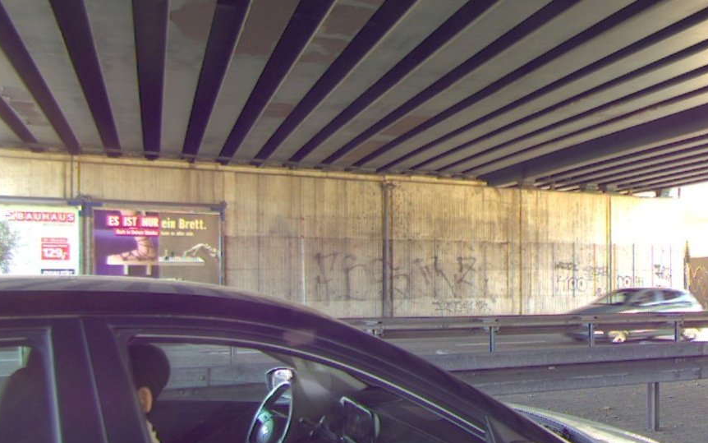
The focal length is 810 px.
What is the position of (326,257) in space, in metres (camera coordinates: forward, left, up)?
(27.00, 0.83, -1.15)

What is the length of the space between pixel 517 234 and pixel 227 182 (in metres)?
10.7

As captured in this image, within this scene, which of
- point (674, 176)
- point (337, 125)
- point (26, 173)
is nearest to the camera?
point (337, 125)

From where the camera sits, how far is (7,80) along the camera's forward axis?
17382 millimetres

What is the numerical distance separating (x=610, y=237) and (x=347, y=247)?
11.3 meters

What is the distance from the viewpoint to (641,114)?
62.2 feet

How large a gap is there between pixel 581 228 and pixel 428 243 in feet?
22.5

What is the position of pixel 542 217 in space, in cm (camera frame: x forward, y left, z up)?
(3019, -717, 16)

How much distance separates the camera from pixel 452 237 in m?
28.8

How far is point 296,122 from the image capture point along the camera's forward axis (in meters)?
21.1

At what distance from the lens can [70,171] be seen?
24439 millimetres

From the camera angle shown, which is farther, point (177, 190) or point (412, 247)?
point (412, 247)

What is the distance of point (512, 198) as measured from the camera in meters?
29.8

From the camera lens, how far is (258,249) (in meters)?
26.2

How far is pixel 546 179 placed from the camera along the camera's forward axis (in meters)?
31.9

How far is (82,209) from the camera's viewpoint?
2439cm

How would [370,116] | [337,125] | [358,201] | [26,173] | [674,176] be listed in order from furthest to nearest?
1. [674,176]
2. [358,201]
3. [26,173]
4. [337,125]
5. [370,116]

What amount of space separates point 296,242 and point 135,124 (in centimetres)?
664

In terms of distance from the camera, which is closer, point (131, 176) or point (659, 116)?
point (659, 116)

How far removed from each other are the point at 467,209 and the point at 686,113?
983 centimetres

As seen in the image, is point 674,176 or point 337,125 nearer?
point 337,125

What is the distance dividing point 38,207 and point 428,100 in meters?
12.1

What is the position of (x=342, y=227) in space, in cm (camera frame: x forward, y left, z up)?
(2721, 30, -18)
